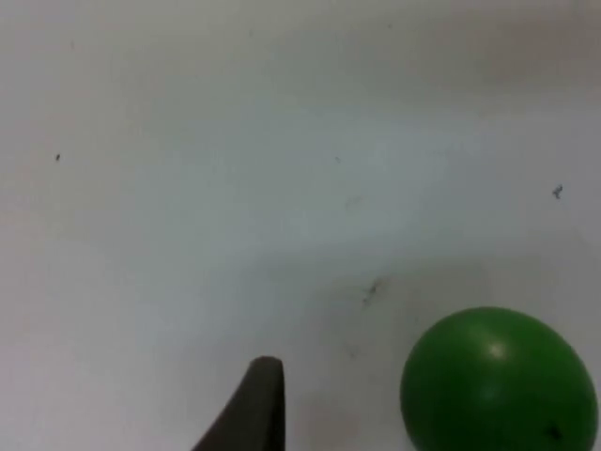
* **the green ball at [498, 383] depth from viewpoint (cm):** 12.1
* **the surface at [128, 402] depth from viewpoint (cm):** 14.8
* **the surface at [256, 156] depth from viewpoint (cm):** 15.4
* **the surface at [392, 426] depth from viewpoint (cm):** 15.9
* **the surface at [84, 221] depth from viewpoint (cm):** 14.7
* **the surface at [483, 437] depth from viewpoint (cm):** 12.1
